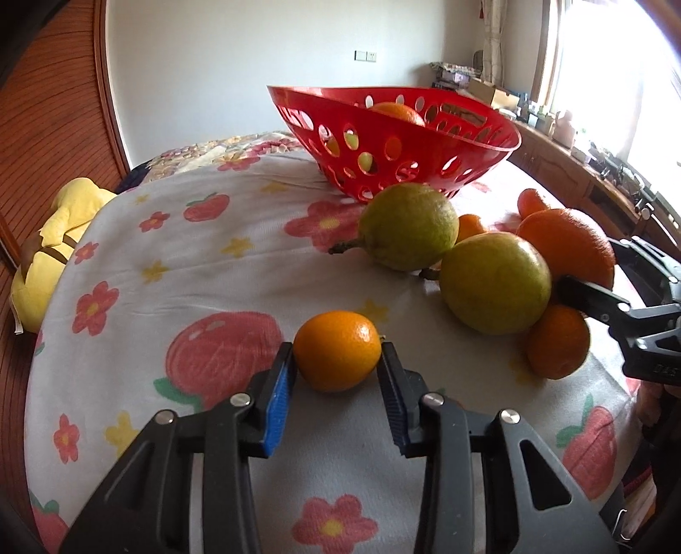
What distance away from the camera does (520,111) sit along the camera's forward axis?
1.118 metres

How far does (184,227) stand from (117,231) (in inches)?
3.76

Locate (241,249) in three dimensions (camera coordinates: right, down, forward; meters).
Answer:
(-0.073, -0.025, 0.185)

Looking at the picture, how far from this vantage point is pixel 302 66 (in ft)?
4.511

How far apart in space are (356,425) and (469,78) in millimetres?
2205

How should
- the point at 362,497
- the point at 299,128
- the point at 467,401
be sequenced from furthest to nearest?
the point at 299,128 → the point at 467,401 → the point at 362,497

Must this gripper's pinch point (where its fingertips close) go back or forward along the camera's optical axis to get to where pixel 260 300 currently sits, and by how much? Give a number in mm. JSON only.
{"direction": "forward", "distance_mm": 25}

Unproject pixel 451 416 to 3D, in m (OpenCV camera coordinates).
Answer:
(0.034, 0.040, 0.065)

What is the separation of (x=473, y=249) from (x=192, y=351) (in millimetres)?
165

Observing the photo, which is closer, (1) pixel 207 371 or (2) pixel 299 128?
(1) pixel 207 371

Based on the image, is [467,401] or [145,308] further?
[145,308]

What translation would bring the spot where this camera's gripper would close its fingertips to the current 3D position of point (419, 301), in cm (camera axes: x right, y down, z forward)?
(5.1, -2.3, 3.0)

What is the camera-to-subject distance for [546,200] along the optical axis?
0.213 metres

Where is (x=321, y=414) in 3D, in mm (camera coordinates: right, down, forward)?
(-8, 62, 113)

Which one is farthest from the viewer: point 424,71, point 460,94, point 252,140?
point 424,71

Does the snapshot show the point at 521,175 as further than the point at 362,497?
Yes

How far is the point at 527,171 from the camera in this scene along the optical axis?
3.533 feet

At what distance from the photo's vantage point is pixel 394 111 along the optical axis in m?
0.224

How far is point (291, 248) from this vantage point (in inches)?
7.38

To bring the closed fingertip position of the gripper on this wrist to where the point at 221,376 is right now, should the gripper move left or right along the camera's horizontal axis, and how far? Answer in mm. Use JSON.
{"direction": "left", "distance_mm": 61}

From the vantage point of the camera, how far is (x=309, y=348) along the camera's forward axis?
0.101 meters

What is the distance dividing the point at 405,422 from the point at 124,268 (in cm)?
23.0

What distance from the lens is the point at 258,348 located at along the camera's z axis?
0.439ft

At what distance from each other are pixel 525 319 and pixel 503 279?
1.03 inches

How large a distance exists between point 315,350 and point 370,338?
0.078 feet

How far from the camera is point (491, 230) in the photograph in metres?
0.221

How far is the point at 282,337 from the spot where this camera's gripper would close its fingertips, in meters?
0.032
